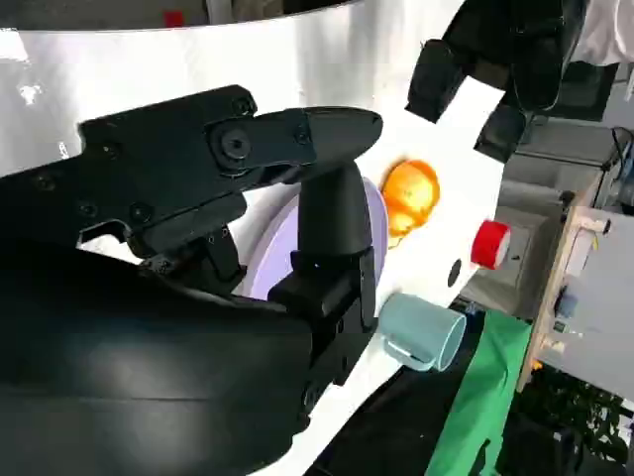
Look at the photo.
How far do you reckon pixel <261, 200> is from pixel <483, 214>? Answer in cm. roughly 60.7 cm
Say which is nearer to the lens: pixel <556, 336> or pixel <471, 254>. pixel <471, 254>
the depth at pixel <306, 77>? Answer in cm. roughly 28.7 cm
How far does the camera sit from pixel <483, 214>? Answer in cm. roughly 76.8 cm
What's the distance to pixel <512, 355> from the camera position? Answer in cm. roughly 111.5 cm
Which one is closer to the lens, pixel <261, 200> or pixel <521, 247>, in this image? pixel <261, 200>
In the actual world, pixel <556, 336> is how far from pixel <306, 77>? Answer in cm. roughly 273.9 cm
